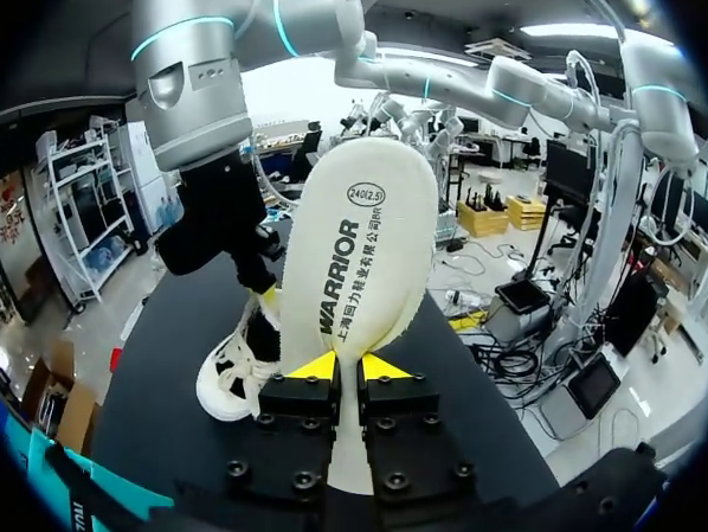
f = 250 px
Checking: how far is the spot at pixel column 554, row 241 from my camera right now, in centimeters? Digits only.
200.3
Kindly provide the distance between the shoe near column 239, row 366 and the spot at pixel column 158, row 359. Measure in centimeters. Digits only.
26.8
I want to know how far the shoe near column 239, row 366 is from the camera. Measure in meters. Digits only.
0.256
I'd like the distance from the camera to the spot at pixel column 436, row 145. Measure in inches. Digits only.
71.0
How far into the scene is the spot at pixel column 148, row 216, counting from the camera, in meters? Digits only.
2.837
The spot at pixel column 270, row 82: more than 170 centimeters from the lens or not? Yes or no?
yes
